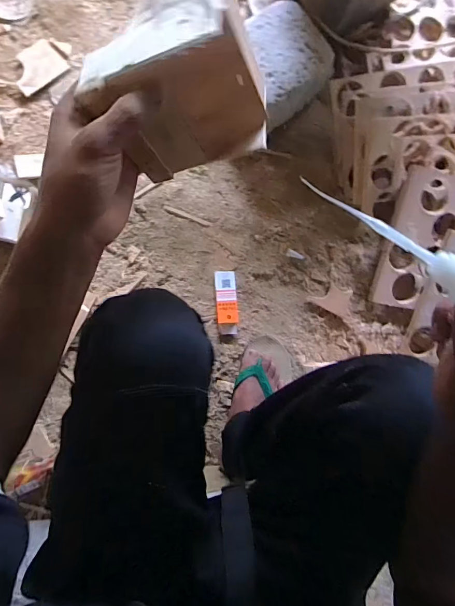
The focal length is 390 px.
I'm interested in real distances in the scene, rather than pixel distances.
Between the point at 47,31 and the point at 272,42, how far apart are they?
0.432 meters

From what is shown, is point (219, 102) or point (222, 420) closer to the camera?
point (219, 102)

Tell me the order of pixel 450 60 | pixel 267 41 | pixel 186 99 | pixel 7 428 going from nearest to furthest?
pixel 186 99 → pixel 7 428 → pixel 267 41 → pixel 450 60

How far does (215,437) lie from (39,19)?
86.6cm

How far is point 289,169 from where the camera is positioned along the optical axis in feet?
2.708

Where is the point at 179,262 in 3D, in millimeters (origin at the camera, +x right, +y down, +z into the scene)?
(-94, -80, 775)

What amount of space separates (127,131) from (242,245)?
21.65 inches

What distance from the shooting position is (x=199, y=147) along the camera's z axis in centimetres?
31.1

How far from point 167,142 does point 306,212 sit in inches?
21.97

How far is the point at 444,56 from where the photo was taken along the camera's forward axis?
2.772 ft

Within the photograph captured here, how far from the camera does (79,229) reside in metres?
0.271

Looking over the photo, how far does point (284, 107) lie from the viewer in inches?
29.77

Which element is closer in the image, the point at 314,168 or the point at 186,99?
the point at 186,99

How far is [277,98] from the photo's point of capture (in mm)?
731

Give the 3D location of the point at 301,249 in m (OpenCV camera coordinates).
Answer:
(0.151, -0.109, 0.806)

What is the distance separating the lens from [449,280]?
0.652 feet

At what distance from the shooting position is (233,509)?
0.443 m

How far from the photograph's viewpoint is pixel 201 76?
0.858 ft

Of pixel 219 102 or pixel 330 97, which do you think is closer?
pixel 219 102

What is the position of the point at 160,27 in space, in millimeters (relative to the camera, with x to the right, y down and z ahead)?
(-43, -175, 250)

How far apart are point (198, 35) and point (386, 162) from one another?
678 millimetres

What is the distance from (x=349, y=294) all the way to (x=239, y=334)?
0.244 meters

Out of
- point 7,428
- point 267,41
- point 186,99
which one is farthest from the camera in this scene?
point 267,41
